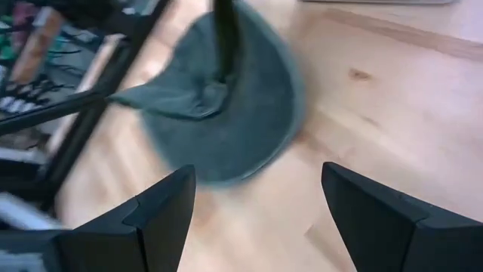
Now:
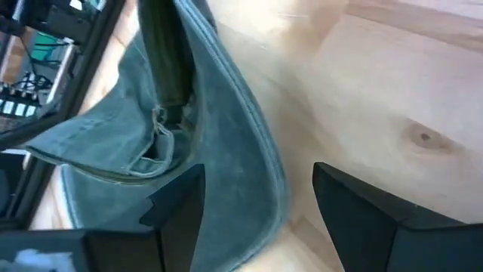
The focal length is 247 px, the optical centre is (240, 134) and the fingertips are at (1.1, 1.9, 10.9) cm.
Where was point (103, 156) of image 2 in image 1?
[169, 105]
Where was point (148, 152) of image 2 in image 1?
[199, 104]
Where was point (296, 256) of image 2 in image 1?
[301, 156]
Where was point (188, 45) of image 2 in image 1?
[241, 32]
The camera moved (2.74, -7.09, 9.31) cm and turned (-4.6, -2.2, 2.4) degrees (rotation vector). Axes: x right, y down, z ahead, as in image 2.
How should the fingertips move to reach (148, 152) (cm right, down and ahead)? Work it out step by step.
Same point in image 1: (199, 104)
Lens distortion: small
Corrected for the turn = (199, 104) rotated by (4.6, 2.2, -2.4) degrees = (207, 85)
Shift in y = 85 - 152 = -67 px
Pixels from centre = 85 - 134 = -49 px
Depth = (focal length * move down - pixels from centre * move ahead) / shift = (247 * (-7.09) - (-49) * 9.31) / (-67) = (-1751.23 - (-456.19)) / (-67) = -1295.04 / (-67) = 19.3 cm
Right of the camera = (x - centre x) * depth / focal length = (148 - 240) * 19.3 / 247 = -7.2 cm
Down from the camera = (y - centre y) * depth / focal length = (152 - 134) * 19.3 / 247 = 1.4 cm
Offset = (right, down, depth) - fingertips = (-7.2, 1.4, 19.3) - (1.1, 1.9, 10.9) = (-8.3, -0.5, 8.4) cm
If I closed now, would that point be between the fingertips? no
